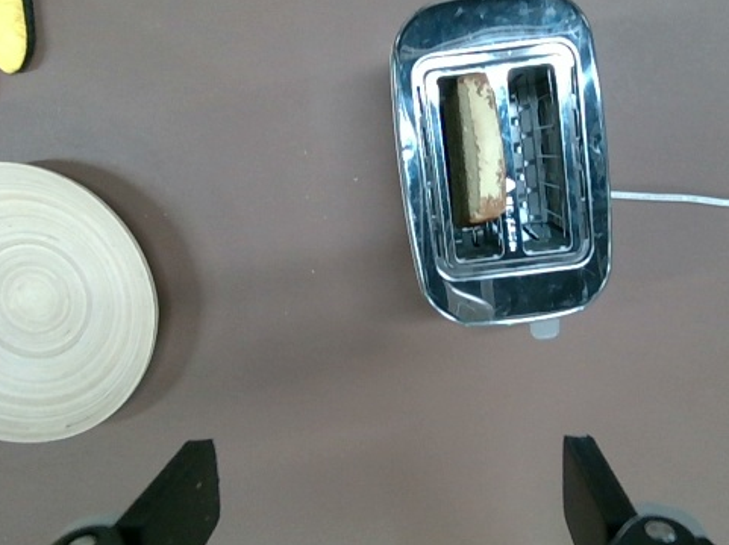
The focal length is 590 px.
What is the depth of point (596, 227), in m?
0.44
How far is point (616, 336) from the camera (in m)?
0.64
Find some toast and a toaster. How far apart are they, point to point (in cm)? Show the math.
Toast: at (478, 149), depth ~ 39.7 cm
Toaster: at (587, 158), depth ~ 43.5 cm
Difference across the image ~ 8.4 cm
Depth difference = 43.5 - 39.7 = 3.8 cm
Total distance = sqrt(difference across the image**2 + depth difference**2) = sqrt(8.4**2 + 3.8**2) = 9.2 cm
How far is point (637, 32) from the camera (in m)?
0.59
